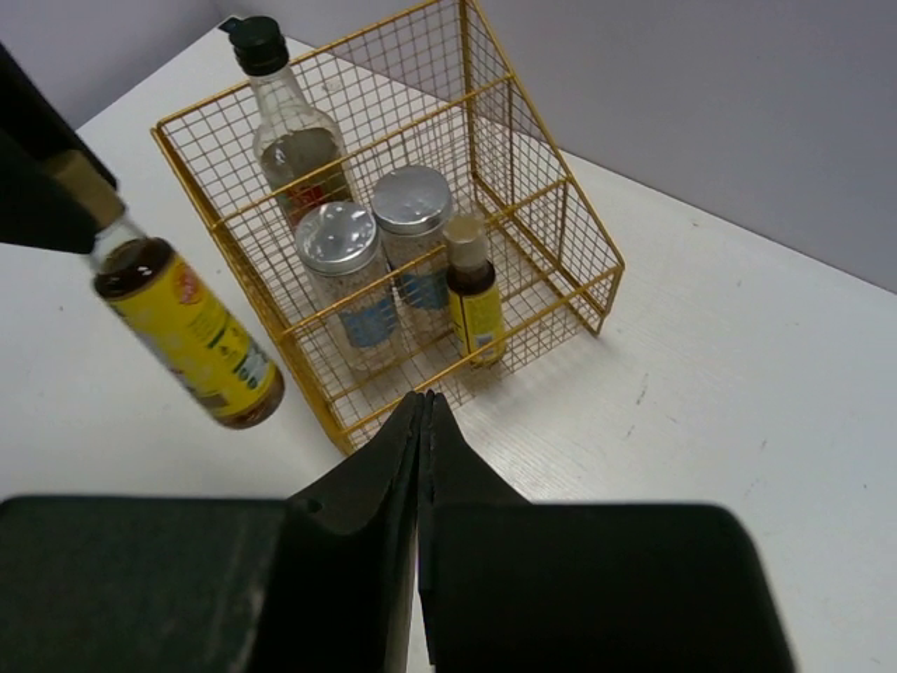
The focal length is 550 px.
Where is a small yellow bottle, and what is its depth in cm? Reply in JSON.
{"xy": [474, 302], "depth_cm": 40.3}
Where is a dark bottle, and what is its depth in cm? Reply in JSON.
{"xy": [297, 139], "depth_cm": 38.2}
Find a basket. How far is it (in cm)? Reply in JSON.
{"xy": [422, 87], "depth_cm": 71.9}
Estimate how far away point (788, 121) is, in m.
0.463
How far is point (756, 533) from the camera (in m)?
0.430
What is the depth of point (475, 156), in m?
0.570
